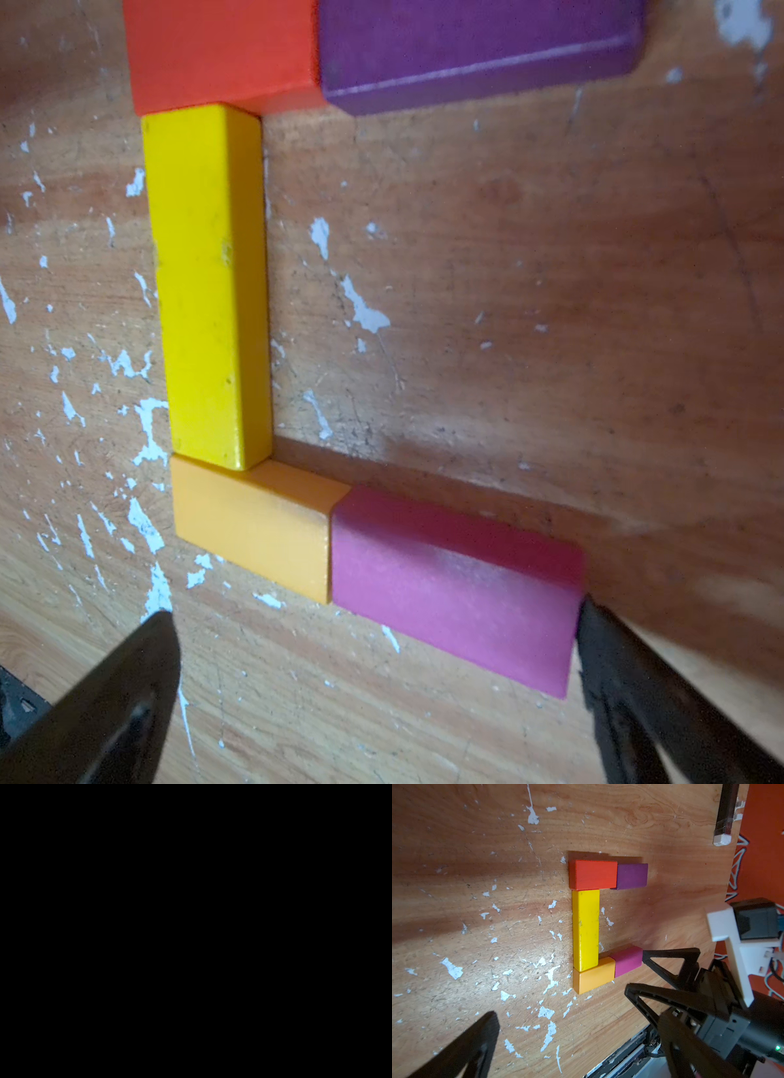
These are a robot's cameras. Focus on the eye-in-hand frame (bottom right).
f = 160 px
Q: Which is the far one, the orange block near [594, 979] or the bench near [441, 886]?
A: orange block
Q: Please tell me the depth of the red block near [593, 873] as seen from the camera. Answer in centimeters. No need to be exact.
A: 18
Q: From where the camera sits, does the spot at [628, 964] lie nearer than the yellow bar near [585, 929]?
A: No.
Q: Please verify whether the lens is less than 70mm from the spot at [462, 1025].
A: No.
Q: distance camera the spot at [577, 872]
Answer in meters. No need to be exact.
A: 0.17
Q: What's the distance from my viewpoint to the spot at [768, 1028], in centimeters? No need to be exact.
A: 18
